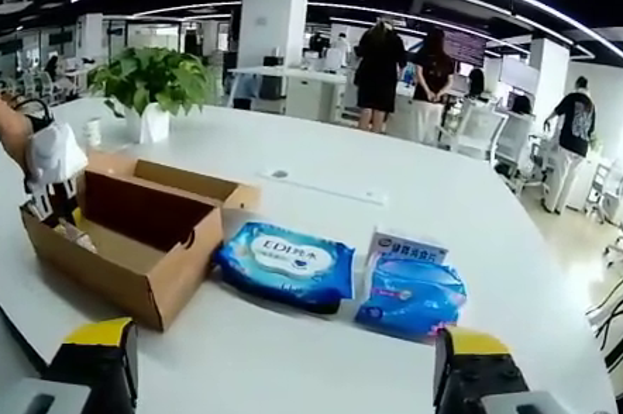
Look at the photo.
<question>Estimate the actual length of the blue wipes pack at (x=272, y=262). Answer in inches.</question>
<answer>around 6.8 in</answer>
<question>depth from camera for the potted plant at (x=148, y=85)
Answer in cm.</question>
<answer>around 74.1 cm</answer>
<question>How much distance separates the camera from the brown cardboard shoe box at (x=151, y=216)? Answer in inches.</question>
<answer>around 16.9 in</answer>
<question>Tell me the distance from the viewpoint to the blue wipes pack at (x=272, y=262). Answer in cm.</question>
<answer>around 37.6 cm</answer>
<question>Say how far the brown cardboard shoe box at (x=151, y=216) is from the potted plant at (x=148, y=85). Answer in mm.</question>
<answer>around 489 mm</answer>
